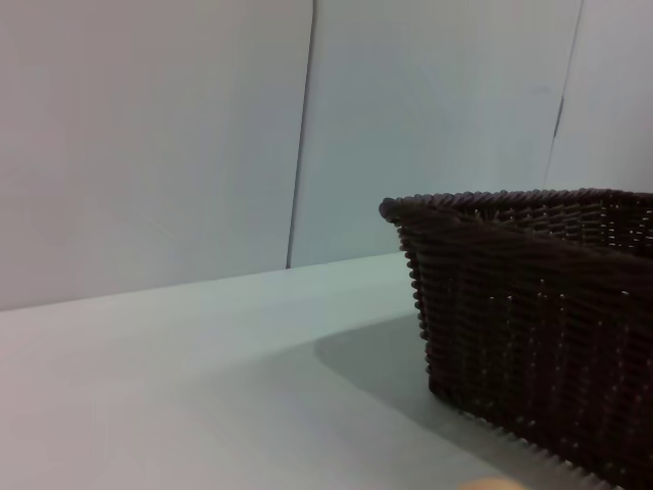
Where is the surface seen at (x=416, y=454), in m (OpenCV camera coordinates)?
(0.053, 0.112, 0.339)

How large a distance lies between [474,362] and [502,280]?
0.204 feet

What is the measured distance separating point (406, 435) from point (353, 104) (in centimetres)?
30.1

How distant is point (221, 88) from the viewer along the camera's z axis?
466 mm

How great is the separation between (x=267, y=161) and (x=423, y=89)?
176 mm

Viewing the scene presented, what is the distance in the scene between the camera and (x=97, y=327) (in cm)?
43.3

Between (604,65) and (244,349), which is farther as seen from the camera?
(604,65)

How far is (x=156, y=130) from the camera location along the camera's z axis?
450 millimetres

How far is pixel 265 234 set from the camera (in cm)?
54.8

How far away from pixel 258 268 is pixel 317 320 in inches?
3.79

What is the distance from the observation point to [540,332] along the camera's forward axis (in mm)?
320

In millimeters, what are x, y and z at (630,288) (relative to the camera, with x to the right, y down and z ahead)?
(137, 18, 277)

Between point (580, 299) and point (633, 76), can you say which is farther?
point (633, 76)

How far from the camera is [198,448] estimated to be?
1.055ft

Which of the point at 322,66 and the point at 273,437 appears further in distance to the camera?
the point at 322,66

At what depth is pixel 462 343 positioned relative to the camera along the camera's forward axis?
35.9cm

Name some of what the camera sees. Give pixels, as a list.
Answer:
- pastry [496, 484]

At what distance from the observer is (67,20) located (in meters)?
0.38
